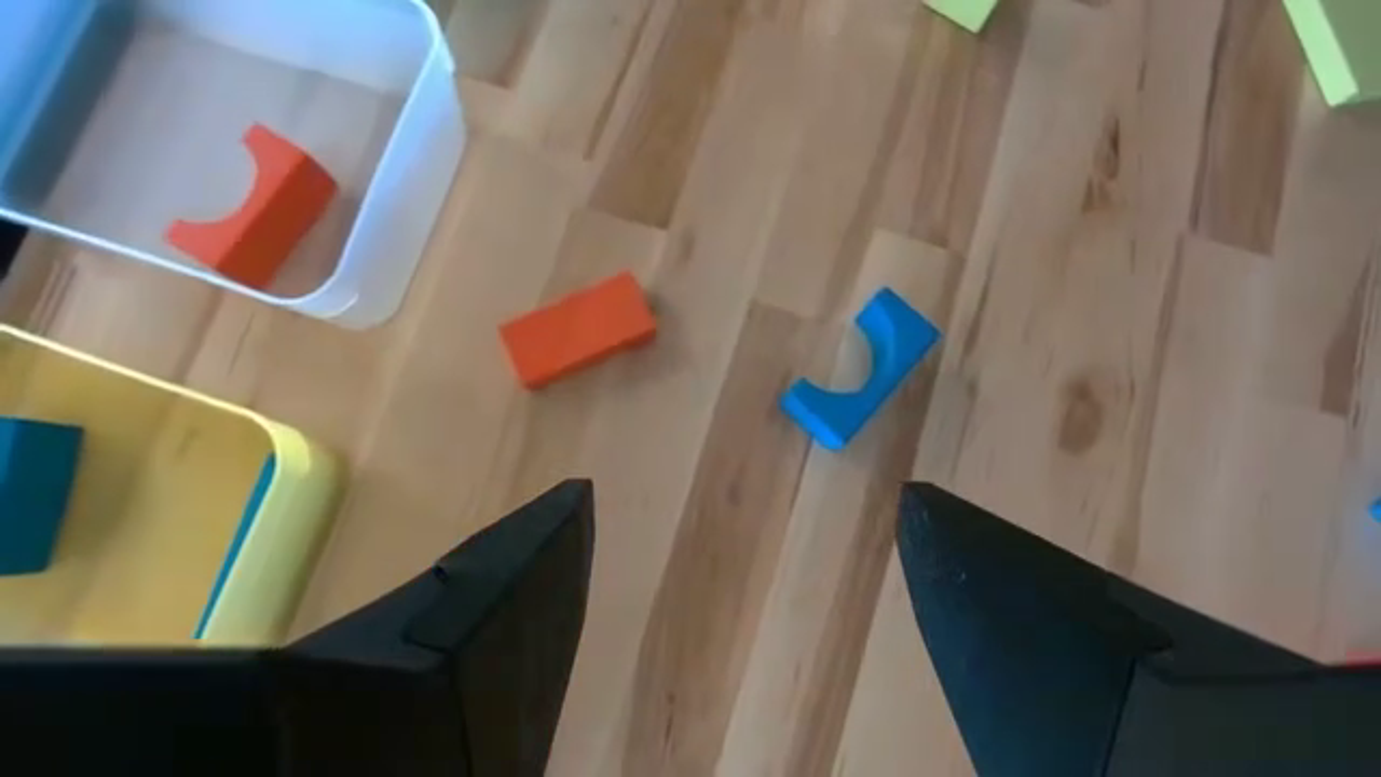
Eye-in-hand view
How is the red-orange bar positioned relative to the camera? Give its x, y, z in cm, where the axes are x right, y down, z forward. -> -4.9, -2.8, 29.0
